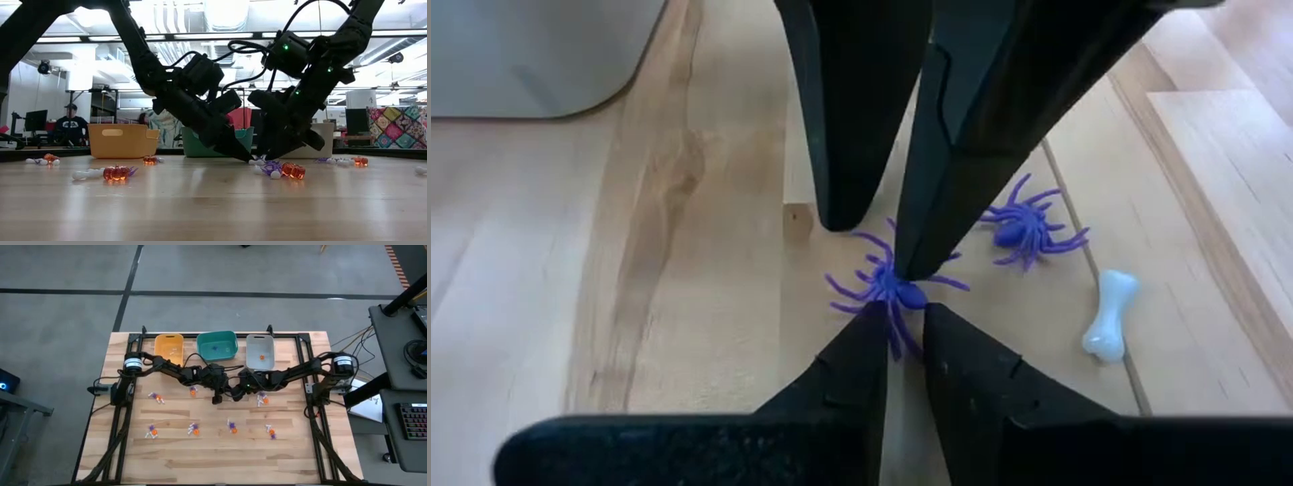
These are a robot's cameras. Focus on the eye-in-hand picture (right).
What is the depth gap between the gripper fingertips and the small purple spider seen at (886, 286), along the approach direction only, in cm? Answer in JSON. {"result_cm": 0.8}
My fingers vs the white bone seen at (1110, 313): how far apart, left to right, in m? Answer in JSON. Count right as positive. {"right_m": 0.052}
